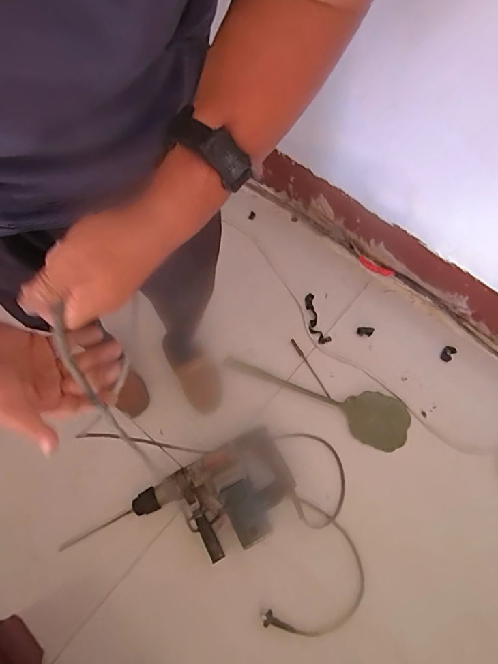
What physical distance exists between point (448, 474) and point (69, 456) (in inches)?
36.20

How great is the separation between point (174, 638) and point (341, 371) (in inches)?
29.72

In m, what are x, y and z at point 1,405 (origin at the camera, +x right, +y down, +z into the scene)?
(-0.209, 0.062, 0.350)

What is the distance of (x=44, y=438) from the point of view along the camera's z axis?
14.38 inches

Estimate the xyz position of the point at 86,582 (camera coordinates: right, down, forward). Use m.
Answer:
(-0.360, 0.557, 0.919)

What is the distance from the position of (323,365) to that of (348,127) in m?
0.606

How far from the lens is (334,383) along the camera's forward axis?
3.659 ft

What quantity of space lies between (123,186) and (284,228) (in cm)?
93.0

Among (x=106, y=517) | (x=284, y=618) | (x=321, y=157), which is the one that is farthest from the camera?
(x=321, y=157)

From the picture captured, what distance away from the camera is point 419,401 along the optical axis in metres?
1.101

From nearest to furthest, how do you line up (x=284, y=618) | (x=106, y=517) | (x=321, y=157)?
(x=284, y=618)
(x=106, y=517)
(x=321, y=157)

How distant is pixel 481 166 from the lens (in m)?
0.886

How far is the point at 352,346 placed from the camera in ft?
3.807

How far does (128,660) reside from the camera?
924 mm

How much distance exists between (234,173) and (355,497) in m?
0.915

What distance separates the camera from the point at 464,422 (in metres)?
1.080

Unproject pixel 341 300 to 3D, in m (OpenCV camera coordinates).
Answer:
(0.273, -0.094, 1.224)

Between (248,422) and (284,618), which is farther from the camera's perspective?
(248,422)

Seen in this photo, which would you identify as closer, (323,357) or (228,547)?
(228,547)

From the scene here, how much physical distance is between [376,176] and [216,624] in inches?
45.56

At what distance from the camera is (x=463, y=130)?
86.6 centimetres

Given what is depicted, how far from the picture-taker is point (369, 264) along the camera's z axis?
1273mm
